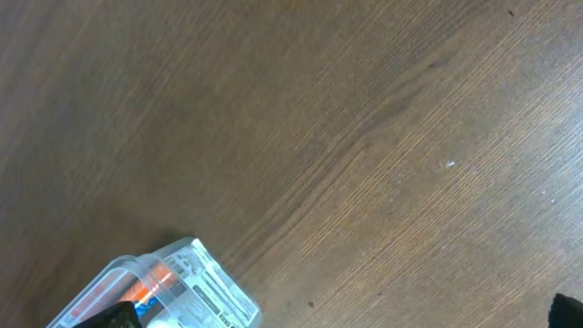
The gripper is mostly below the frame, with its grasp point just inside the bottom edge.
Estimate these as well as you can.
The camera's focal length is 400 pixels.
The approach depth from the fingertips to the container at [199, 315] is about 17.0 cm.
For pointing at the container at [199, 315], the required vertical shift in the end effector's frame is down.
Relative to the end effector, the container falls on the left.
